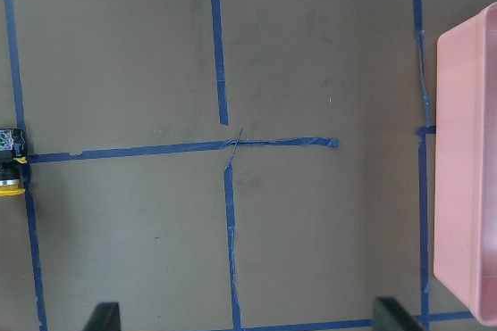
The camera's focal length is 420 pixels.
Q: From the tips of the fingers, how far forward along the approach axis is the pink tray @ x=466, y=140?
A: 28.3 centimetres
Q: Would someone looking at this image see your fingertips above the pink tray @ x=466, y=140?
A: No
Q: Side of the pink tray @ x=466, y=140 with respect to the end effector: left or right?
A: Right
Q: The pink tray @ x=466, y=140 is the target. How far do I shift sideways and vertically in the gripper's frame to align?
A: Right by 25.1 centimetres, then up by 5.0 centimetres
